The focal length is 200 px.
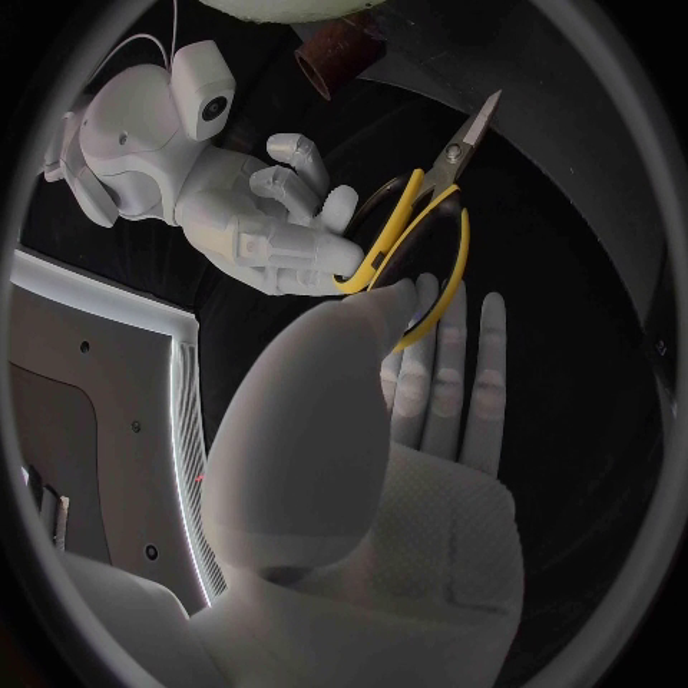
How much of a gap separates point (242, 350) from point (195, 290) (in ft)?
2.838

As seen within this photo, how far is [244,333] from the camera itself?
3.080 ft

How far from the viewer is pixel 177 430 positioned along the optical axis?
1035 mm

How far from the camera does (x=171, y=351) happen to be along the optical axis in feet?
3.920

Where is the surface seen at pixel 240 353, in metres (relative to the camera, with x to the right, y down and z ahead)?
(-0.552, 0.042, 0.942)

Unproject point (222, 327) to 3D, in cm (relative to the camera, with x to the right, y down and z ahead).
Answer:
(-78.8, -8.2, 111.5)

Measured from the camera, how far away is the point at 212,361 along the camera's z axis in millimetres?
1176

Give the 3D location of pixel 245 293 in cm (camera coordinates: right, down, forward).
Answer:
(-54.4, -22.3, 98.0)

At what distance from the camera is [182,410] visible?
3.695 feet

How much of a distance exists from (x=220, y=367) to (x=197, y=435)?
1.738 feet

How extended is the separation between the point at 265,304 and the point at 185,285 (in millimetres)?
1001

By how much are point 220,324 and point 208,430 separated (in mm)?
624

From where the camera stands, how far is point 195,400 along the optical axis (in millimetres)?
1237

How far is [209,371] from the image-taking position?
3.903 feet

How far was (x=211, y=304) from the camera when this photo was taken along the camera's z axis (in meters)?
1.311

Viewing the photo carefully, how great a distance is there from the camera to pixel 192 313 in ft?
4.763
